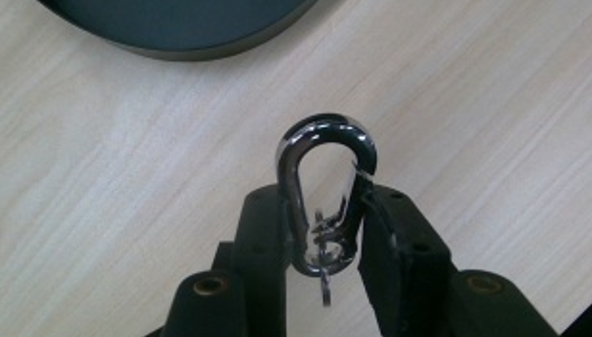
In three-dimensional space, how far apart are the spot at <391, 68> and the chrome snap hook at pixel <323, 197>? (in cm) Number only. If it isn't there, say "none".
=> 6.6
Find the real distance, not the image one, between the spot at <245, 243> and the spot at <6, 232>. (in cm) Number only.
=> 16.1
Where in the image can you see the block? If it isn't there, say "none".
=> none
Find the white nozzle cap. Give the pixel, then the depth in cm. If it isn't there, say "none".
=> none
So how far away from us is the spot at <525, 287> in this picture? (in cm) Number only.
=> 20.8
